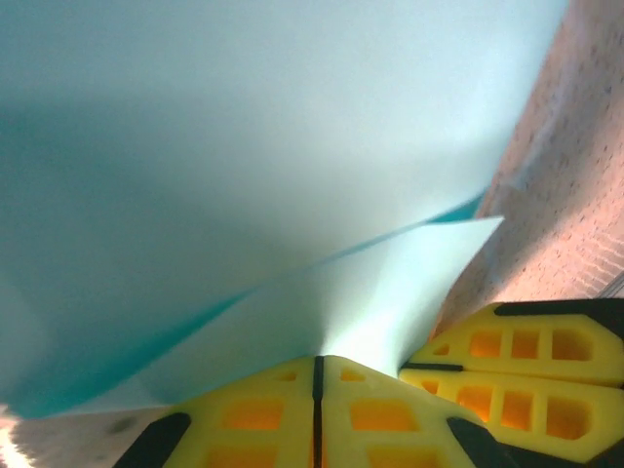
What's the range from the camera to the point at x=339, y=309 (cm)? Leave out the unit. 8.8
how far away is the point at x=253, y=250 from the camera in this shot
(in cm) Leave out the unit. 6.3
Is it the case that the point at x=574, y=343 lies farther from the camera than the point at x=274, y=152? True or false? True
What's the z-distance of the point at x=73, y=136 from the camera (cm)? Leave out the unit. 4.0
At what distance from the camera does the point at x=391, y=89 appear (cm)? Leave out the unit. 6.3
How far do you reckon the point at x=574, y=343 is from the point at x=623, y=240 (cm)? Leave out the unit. 24.0
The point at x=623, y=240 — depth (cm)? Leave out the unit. 28.5
